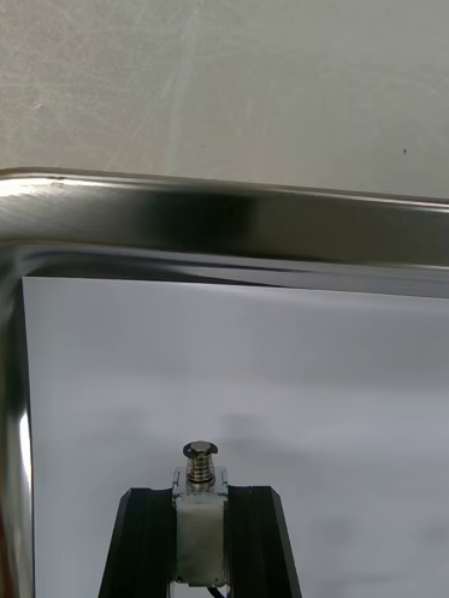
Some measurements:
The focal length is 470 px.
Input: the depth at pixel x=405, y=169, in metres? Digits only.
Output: 0.107
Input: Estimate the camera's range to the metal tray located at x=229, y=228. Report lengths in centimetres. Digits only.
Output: 7.8
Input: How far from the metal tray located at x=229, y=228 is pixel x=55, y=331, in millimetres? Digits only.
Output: 54
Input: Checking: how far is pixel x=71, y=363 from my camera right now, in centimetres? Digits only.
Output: 11.1
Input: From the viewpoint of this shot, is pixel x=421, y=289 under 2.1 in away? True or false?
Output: false
